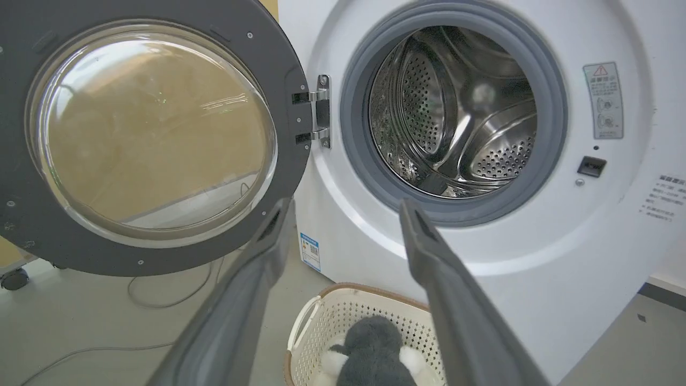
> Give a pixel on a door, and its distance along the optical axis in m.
(144, 134), 0.335 metres
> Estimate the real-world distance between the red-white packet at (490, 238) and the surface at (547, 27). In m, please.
The camera can't see the red-white packet from here.
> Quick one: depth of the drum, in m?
Measured from the camera, the drum is 0.716 metres away.
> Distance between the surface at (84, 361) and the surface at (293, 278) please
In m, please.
As the crow flies, the surface at (84, 361) to the surface at (293, 278) is 0.501 metres.
